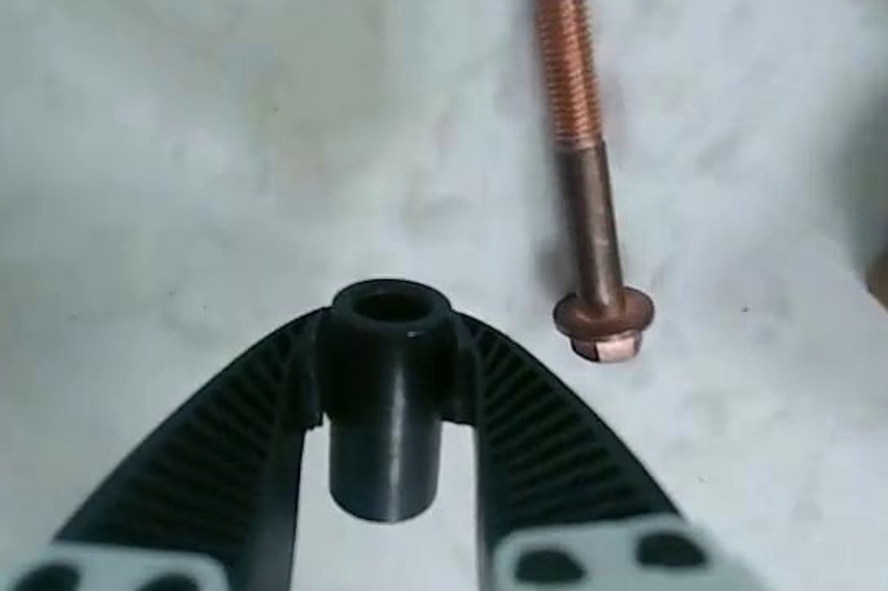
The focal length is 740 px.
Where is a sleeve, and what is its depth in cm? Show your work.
Pixel: (391, 432)
Opposite edges: (390, 279), (401, 521)
Size in the image = √((401 - 390)² + (521 - 279)²) = 242 px
Actual size ≈ 4.2 cm
Distance = focal length × actual size / size in the image = 740 × 4.2 / 242 = 12.8 cm
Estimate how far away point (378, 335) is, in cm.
11.7
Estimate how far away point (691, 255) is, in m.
0.154
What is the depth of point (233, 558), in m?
0.080
